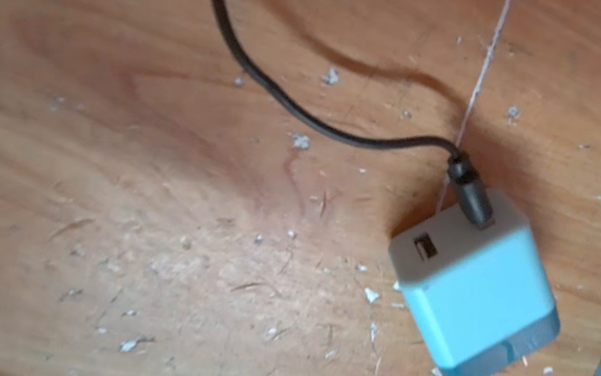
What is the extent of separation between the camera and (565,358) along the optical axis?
17.2 cm

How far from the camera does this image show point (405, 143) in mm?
126

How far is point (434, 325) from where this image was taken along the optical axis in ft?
0.403

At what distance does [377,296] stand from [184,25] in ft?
0.306

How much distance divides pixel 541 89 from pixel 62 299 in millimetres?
145

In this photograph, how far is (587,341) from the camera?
16.9 cm

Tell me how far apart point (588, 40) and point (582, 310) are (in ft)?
0.337

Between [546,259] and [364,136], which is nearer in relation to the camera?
[364,136]

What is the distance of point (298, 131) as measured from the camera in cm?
12.5

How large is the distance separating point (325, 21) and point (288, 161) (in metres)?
0.036

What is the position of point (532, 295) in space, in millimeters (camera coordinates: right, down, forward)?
(67, 29, 120)

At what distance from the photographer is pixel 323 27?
4.51 inches

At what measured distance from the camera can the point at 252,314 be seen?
0.487ft

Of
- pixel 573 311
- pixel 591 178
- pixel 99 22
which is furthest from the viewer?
pixel 573 311

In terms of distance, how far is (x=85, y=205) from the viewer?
5.14 inches

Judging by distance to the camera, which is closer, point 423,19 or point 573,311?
point 423,19

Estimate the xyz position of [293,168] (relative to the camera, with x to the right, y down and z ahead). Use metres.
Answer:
(-0.001, -0.005, 0.129)

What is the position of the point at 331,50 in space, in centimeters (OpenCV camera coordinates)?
(0.9, -3.3, 11.7)

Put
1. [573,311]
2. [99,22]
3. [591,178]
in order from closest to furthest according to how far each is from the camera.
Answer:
1. [99,22]
2. [591,178]
3. [573,311]

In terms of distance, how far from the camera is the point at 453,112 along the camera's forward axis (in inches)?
4.91

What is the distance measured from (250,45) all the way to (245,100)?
1.3cm

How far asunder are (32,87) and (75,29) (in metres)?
0.016

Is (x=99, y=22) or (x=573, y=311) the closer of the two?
(x=99, y=22)
